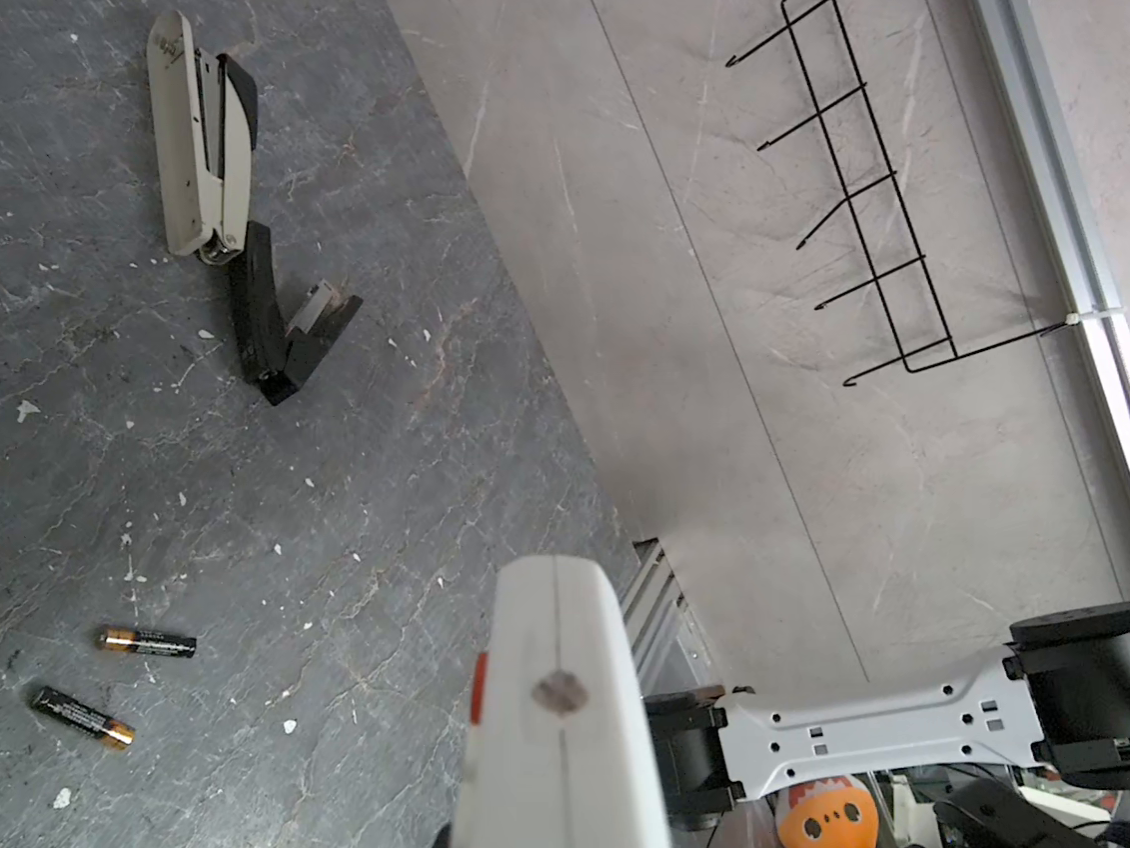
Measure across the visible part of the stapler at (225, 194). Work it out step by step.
Physical size ≈ 22.7 cm
Opposite edges: (149, 37), (312, 371)
Size in the image = √((312 - 149)² + (371 - 37)²) = 372 px
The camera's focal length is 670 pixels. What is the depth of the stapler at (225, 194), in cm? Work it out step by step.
Depth = focal length · physical size / size in the image = 670 · 22.7 / 372 = 40.9 cm
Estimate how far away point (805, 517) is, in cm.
75.6
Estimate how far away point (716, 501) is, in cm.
79.5
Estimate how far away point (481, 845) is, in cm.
6.2
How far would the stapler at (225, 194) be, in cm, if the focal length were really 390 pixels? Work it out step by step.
Depth = focal length · physical size / size in the image = 390 · 22.7 / 372 = 23.8 cm
